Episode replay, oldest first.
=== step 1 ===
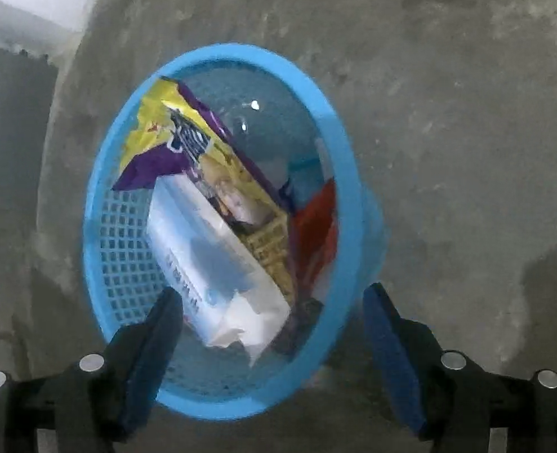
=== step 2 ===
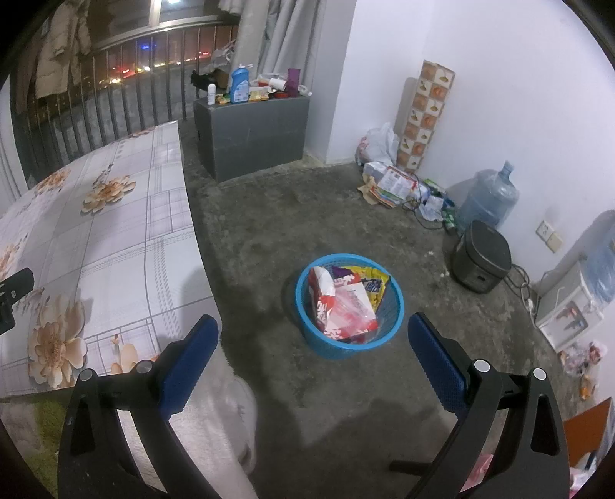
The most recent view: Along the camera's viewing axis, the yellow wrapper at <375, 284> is 21.5 inches out.
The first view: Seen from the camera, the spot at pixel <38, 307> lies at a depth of 33.4 inches.
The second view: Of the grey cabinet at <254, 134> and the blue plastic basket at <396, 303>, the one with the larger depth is the grey cabinet.
